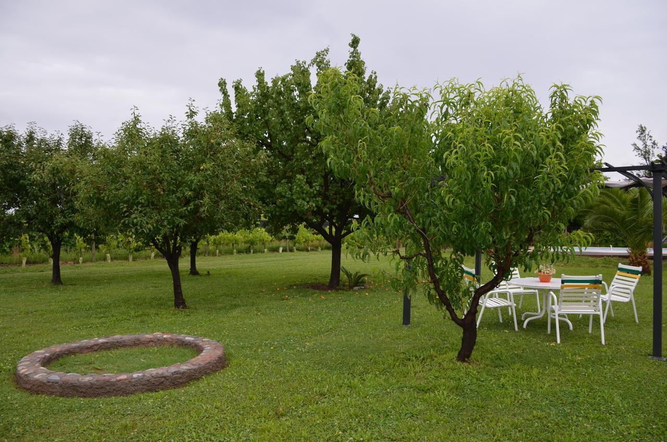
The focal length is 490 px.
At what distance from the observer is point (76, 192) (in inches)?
578

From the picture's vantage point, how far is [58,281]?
15.9m

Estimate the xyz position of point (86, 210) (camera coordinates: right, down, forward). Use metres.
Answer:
(-5.68, -0.23, 11.29)

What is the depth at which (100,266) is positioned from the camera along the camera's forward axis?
910 inches

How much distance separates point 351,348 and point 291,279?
32.9ft

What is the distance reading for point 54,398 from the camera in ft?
17.1

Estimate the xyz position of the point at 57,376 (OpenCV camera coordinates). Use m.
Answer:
(-3.03, 1.71, 5.40)

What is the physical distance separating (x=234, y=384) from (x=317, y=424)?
1427 mm

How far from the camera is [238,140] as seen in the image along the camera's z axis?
10867 mm

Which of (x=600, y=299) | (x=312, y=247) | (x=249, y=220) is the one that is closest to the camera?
(x=600, y=299)

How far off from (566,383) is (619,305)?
6429 mm

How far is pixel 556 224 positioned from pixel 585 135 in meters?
1.00

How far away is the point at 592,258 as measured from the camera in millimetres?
20562

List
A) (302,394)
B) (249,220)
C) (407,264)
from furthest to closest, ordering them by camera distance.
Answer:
(249,220)
(407,264)
(302,394)

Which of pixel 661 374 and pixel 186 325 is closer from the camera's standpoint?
pixel 661 374

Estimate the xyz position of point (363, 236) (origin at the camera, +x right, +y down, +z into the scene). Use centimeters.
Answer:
(35, 18, 567)

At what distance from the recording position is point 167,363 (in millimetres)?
6449

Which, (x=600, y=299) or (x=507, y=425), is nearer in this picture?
(x=507, y=425)

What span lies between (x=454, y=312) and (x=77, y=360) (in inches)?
198

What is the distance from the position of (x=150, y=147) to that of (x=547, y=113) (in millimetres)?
7685

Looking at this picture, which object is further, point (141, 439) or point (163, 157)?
point (163, 157)

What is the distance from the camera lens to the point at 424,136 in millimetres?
5699

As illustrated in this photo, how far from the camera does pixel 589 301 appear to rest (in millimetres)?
7645
